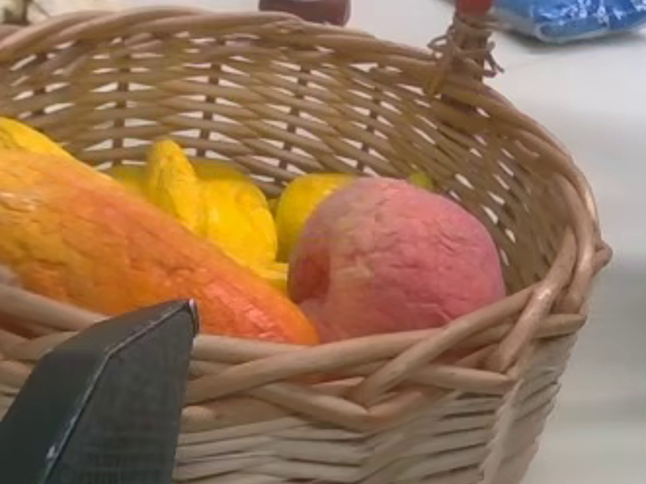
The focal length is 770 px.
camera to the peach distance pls 19.7 cm
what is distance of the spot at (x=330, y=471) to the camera 15.1 cm
